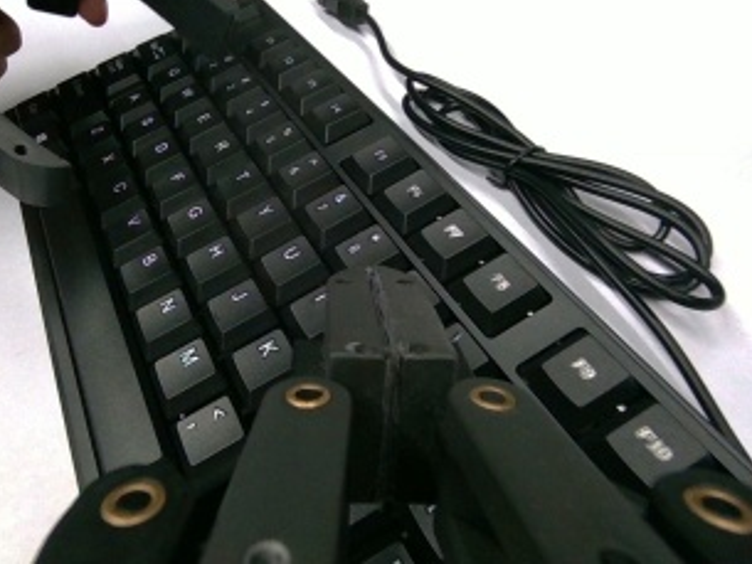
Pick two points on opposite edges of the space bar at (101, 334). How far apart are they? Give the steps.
Physical span ≈ 1.5 cm
Opposite edges: (72, 344), (119, 329)
Apparent span = √((119 − 72)² + (344 − 329)²) = 49 px
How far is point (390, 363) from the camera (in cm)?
7.2
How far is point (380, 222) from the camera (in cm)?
15.5
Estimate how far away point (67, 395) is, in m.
0.15
